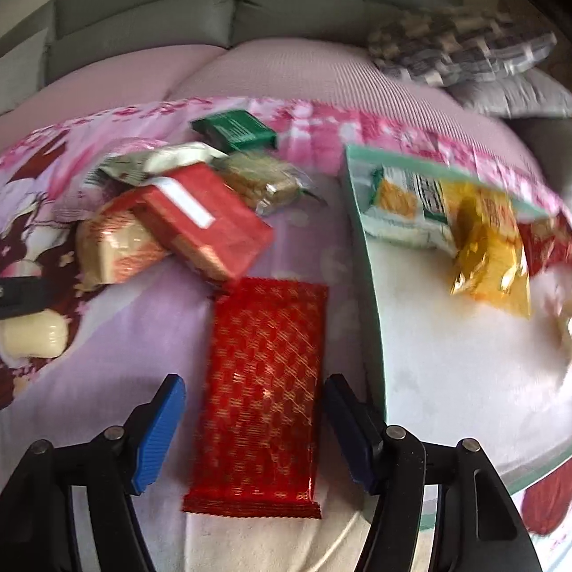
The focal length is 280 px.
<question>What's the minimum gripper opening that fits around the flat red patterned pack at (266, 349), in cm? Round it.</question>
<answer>5 centimetres.</answer>
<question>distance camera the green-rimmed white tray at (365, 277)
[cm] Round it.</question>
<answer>13 centimetres.</answer>
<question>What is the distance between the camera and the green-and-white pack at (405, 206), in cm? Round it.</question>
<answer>14 centimetres.</answer>
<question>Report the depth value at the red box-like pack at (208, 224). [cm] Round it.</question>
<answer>13 centimetres.</answer>
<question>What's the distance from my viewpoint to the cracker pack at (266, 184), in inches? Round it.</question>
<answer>6 inches.</answer>
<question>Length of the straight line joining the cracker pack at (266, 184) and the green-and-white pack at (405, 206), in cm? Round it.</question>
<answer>9 centimetres.</answer>
